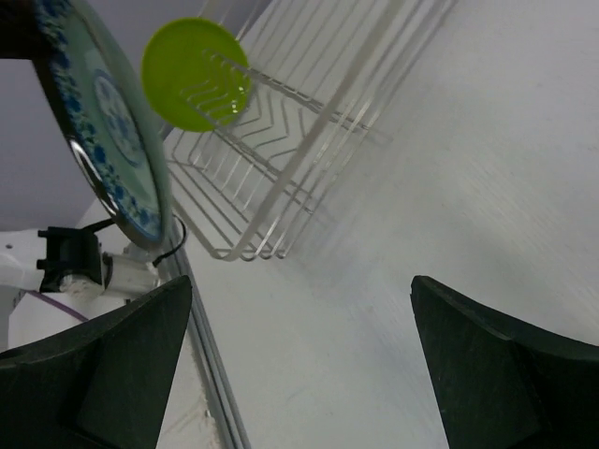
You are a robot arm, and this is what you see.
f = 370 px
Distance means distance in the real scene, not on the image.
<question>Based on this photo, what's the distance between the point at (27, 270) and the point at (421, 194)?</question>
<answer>Around 46.4 cm.</answer>
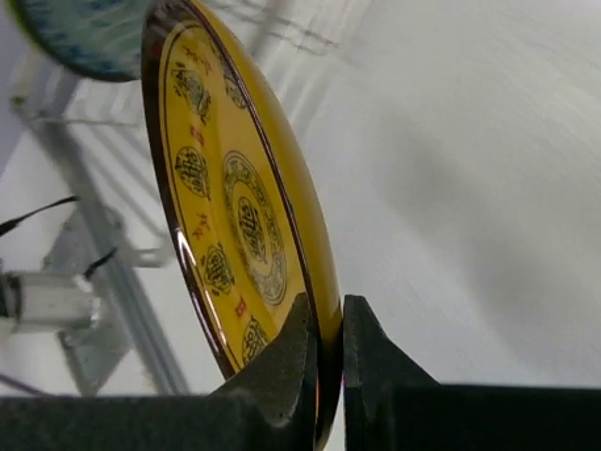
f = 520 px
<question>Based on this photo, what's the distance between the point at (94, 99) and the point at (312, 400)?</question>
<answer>Around 58.7 cm.</answer>
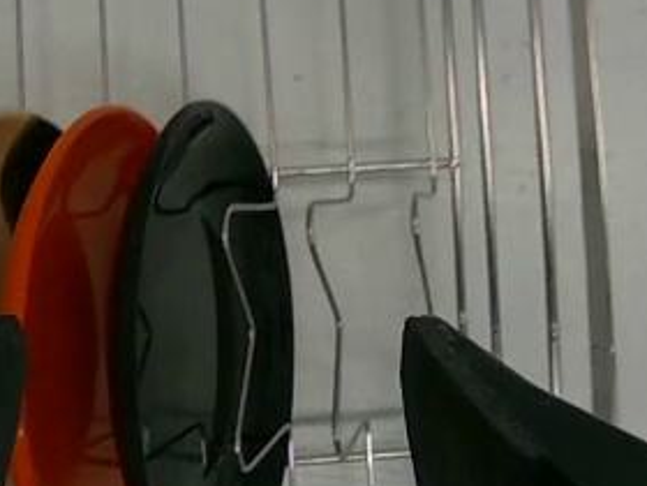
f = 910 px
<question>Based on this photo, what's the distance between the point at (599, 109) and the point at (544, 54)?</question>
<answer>Around 3.1 cm.</answer>
